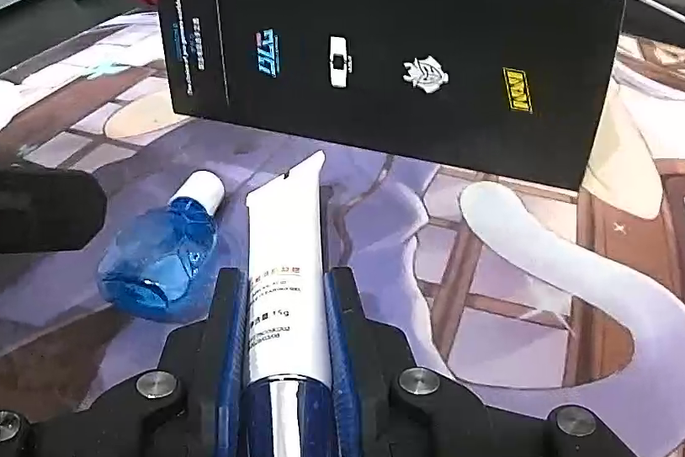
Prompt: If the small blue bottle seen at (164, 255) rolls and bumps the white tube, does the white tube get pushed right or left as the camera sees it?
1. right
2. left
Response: 1.

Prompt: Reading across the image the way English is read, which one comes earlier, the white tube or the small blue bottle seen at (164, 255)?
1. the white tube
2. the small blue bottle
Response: 2.

